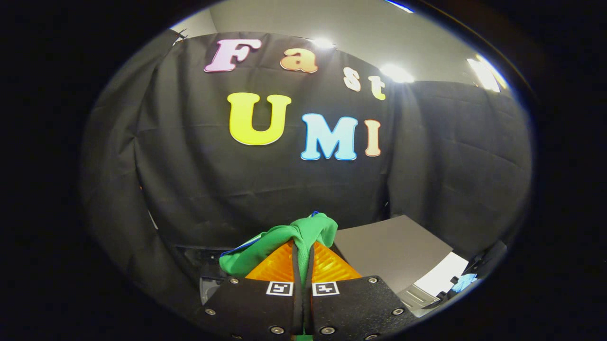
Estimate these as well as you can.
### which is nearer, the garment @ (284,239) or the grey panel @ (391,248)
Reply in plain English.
Looks like the garment.

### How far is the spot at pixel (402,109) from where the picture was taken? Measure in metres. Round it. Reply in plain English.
Approximately 1.03 metres.

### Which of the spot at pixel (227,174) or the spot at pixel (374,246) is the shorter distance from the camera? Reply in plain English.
Closer: the spot at pixel (374,246)

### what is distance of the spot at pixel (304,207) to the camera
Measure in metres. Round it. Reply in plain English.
That's 0.93 metres.

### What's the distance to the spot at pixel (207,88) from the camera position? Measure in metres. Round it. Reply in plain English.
The spot at pixel (207,88) sits about 0.50 metres away.

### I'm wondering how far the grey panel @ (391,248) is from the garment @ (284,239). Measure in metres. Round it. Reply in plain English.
Best guess: 0.39 metres.

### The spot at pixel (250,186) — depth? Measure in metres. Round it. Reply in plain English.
The camera is 0.76 metres from the spot at pixel (250,186).

